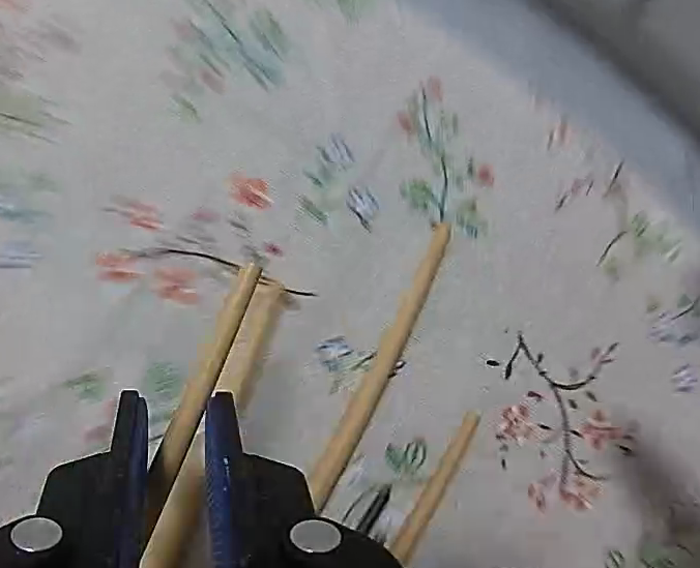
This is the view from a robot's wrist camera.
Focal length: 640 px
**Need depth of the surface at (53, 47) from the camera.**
about 18.2 centimetres

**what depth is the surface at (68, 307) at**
about 15.7 centimetres

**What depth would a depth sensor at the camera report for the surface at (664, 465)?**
about 18.1 centimetres

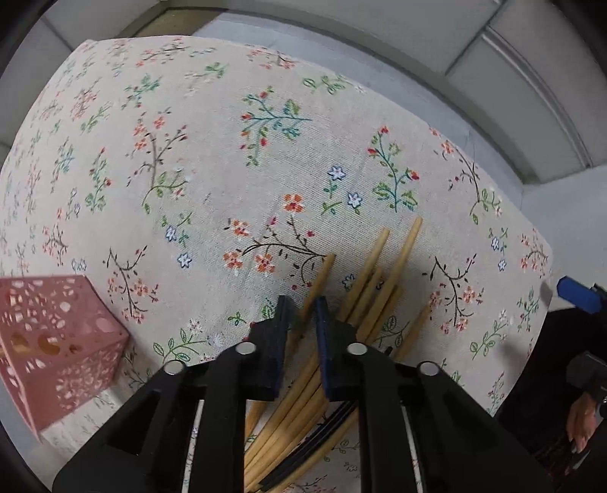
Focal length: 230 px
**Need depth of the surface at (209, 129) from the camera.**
about 12.4 centimetres

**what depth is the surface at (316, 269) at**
about 12.3 centimetres

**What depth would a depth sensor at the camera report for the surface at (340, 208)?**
about 12.5 centimetres

